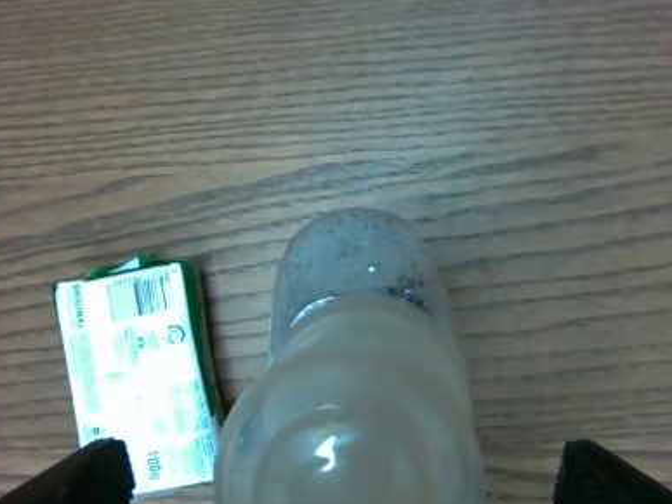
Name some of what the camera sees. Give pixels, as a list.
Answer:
- clear plastic bottle [349, 424]

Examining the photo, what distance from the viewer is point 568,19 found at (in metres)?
0.228

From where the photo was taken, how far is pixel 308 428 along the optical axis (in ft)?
0.221

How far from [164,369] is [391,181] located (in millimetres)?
118

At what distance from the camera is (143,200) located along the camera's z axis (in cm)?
24.6

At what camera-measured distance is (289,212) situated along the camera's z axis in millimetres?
240

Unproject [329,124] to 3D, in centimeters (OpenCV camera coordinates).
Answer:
(-0.3, -5.3, 23.8)

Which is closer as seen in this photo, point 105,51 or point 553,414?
point 553,414

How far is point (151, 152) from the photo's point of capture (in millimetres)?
246

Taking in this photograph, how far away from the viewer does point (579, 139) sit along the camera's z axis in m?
0.228

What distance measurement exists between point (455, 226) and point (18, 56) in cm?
20.8

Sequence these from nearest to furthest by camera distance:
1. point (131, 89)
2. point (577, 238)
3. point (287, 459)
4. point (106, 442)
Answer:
point (287, 459), point (106, 442), point (577, 238), point (131, 89)

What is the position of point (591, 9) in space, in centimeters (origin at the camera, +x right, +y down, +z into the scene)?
(10.3, -9.7, 22.8)

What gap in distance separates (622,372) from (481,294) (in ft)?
0.210

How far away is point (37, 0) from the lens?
0.828ft

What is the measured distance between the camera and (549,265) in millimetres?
228

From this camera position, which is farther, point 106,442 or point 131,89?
point 131,89

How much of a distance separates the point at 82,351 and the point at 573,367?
0.196 meters
